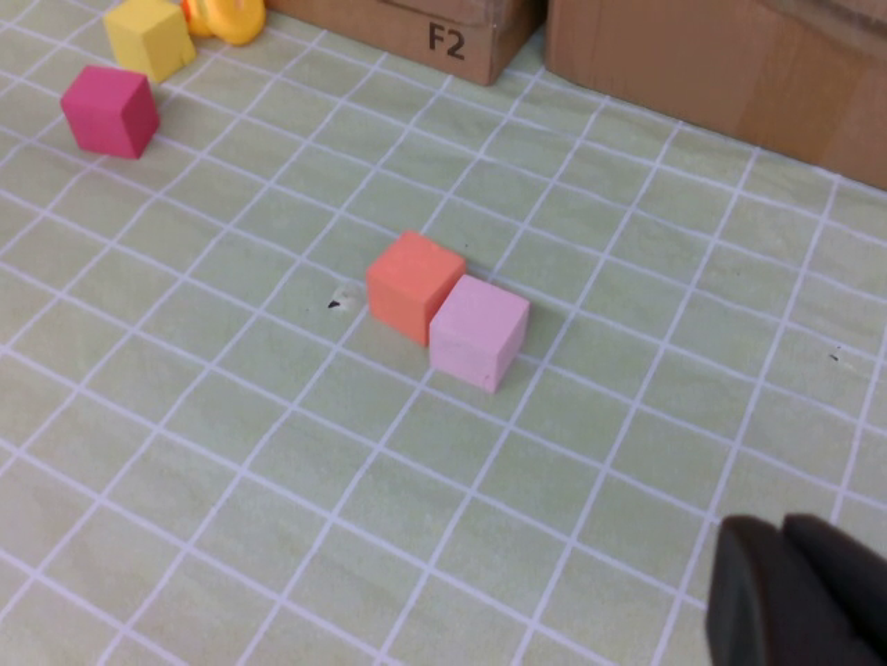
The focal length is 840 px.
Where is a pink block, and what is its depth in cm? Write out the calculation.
Location: (478, 326)
Edges: (457, 378), (496, 288)
Size in the image = √((496 − 457)² + (378 − 288)²) = 98 px
Actual size ≈ 4.8 cm
Distance = focal length × actual size / size in the image = 840 × 4.8 / 98 = 41.1 cm
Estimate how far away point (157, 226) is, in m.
0.470
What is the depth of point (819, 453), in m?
0.388
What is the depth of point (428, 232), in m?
0.467
